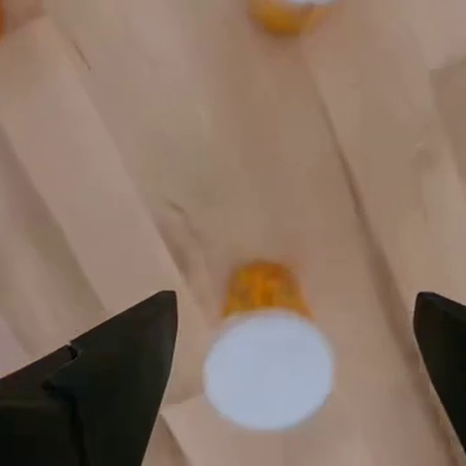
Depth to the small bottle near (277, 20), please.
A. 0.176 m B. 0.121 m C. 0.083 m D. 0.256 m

A

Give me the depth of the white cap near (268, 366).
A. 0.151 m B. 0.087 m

A

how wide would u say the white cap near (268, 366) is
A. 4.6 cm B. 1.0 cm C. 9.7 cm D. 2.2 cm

A

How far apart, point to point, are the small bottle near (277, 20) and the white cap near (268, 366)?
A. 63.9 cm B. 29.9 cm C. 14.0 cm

C

